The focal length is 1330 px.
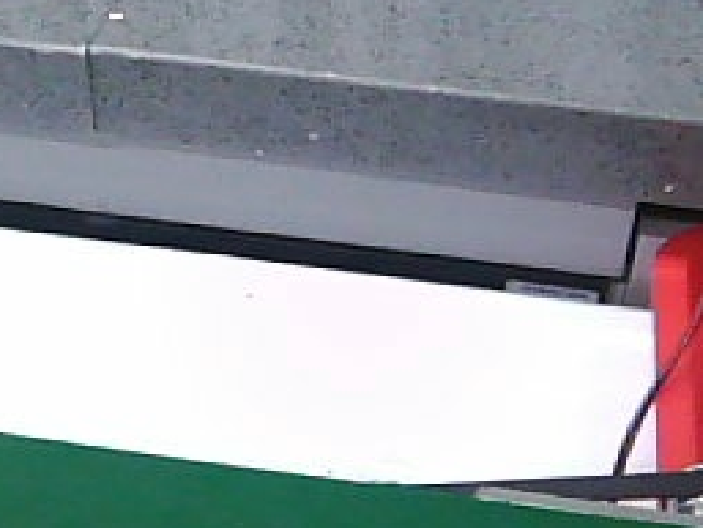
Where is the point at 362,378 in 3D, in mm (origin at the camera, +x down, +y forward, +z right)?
(44, 516, 4)

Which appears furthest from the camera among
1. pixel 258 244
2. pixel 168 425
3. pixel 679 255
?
pixel 258 244

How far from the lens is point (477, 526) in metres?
0.366

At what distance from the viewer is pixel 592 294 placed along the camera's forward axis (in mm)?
564

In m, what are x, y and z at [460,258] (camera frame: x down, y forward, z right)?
(-0.002, 0.568, 0.046)

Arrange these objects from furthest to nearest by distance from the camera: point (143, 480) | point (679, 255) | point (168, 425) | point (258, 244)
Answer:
point (258, 244) > point (679, 255) > point (168, 425) > point (143, 480)

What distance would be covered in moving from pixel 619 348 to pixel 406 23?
156 millimetres

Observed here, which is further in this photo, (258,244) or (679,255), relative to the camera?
(258,244)

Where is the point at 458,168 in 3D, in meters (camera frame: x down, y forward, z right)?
(-0.037, 0.521, 0.041)

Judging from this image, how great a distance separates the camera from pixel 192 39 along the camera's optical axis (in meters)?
0.526

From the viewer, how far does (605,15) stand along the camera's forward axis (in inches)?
21.83

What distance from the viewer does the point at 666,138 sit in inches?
19.51

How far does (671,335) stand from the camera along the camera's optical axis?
1.614 ft

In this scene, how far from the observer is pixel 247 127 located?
52.7cm

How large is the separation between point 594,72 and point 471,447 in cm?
15.1

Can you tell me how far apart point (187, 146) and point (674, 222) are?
197mm

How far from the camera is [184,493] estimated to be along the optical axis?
1.223ft

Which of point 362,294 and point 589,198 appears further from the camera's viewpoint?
point 362,294

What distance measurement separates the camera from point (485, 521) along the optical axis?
0.367 meters

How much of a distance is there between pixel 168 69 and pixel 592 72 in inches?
6.40

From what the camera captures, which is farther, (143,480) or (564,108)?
(564,108)

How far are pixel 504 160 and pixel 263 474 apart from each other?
188mm

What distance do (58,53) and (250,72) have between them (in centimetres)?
7.5
